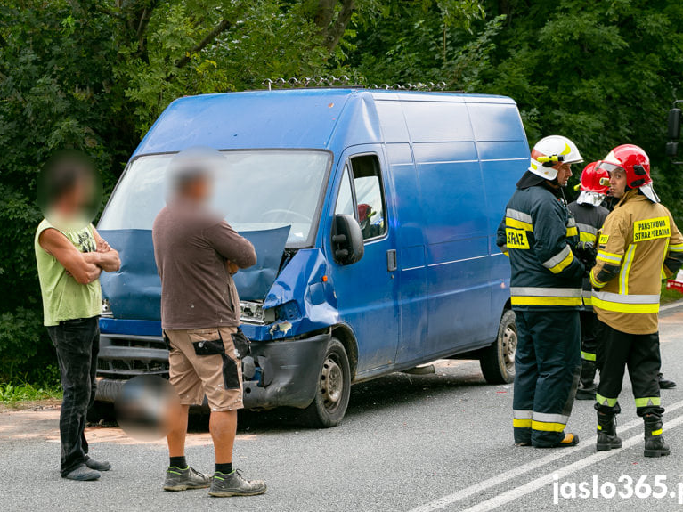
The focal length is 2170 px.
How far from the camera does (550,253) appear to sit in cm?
1402

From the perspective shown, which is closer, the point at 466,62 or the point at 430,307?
the point at 430,307

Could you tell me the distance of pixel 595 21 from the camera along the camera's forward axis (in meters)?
38.4

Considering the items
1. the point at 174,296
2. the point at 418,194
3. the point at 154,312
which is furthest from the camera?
the point at 418,194

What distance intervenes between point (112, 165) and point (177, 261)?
15.8 meters

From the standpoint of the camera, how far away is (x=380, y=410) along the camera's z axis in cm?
1795

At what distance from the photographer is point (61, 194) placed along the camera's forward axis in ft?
42.0

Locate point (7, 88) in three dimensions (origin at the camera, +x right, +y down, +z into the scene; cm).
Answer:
(-404, -203, 2624)

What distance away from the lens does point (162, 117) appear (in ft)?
59.2

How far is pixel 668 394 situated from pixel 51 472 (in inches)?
279

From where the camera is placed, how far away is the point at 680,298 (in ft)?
122

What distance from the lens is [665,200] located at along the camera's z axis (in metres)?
42.4

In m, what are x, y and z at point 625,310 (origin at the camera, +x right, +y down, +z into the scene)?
(1.81, 0.35, 13.81)

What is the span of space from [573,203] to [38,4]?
433 inches

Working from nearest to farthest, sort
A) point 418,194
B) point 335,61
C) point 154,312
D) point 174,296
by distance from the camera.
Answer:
point 174,296, point 154,312, point 418,194, point 335,61

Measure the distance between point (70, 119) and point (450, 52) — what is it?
13.7m

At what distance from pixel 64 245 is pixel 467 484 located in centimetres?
271

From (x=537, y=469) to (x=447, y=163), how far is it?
675 cm

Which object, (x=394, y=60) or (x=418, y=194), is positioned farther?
(x=394, y=60)

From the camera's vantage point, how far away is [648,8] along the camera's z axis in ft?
134

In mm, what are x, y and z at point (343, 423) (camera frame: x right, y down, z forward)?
(14, 1287, 16678)

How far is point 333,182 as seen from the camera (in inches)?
637
